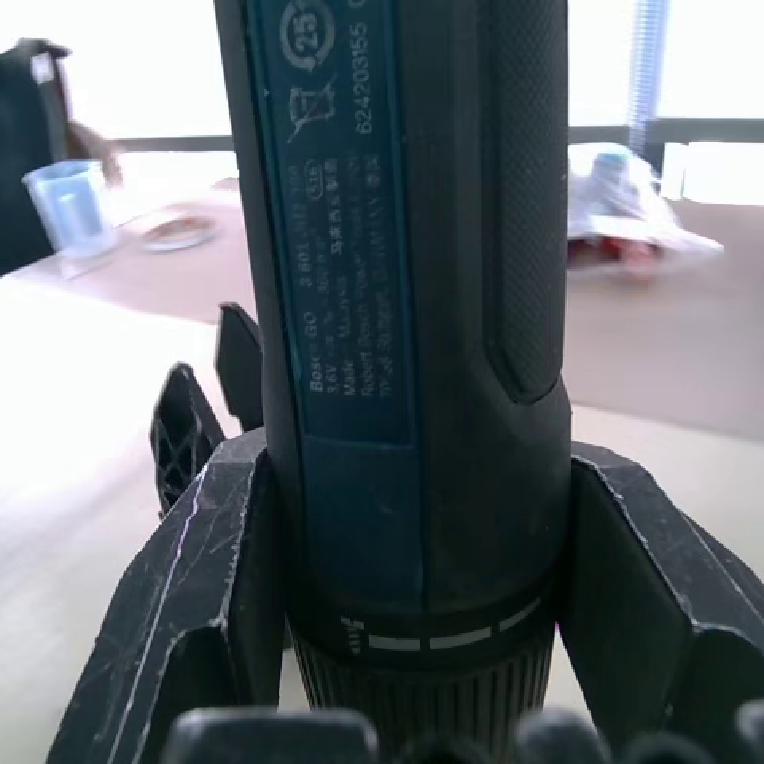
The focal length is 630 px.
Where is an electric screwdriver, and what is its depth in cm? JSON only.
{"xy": [401, 126], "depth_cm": 5.7}
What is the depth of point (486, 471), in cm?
6.6
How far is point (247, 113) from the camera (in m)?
0.06
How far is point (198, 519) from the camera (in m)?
0.07
